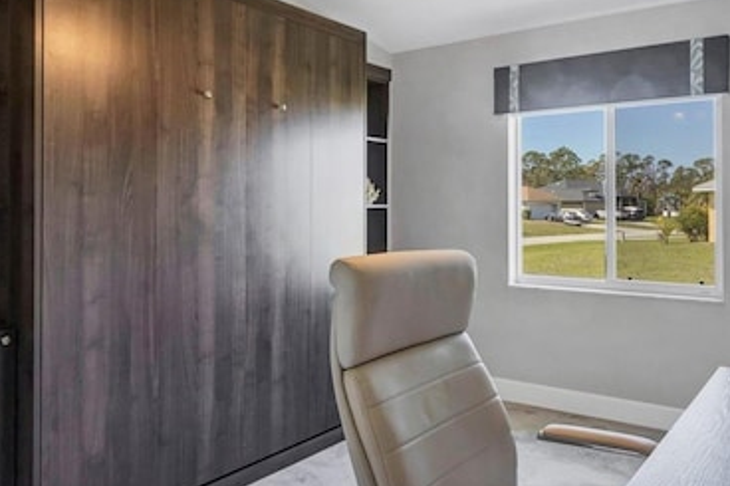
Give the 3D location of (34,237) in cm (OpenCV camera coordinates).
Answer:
(-112, -3, 241)

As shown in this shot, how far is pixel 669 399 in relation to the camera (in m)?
3.39

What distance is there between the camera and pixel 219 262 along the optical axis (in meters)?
2.96

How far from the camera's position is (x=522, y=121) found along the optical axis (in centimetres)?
405

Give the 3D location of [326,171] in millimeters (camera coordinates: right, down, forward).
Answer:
(-191, -388, 3435)

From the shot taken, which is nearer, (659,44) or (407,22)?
(659,44)

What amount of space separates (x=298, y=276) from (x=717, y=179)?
232 centimetres

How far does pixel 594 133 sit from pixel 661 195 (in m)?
0.58

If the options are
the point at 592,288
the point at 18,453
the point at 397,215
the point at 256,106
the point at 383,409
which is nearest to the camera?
the point at 383,409

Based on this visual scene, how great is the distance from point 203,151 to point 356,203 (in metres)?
1.01

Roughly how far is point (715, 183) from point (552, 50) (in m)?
1.29

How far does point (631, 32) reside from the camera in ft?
11.2

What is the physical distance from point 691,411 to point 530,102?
2757mm

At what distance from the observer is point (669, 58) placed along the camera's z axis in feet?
10.6

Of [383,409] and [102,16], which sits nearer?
[383,409]

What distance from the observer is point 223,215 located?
2965 millimetres

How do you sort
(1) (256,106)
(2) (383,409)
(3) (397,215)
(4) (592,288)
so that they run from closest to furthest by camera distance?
(2) (383,409) < (1) (256,106) < (4) (592,288) < (3) (397,215)

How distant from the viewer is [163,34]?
107 inches

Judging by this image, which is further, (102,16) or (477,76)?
(477,76)

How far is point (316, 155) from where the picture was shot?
11.1ft

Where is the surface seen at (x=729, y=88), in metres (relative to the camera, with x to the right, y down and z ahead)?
(1.94, -0.83, 3.06)

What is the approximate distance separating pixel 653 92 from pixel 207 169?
240 cm

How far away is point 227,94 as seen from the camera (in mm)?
2947
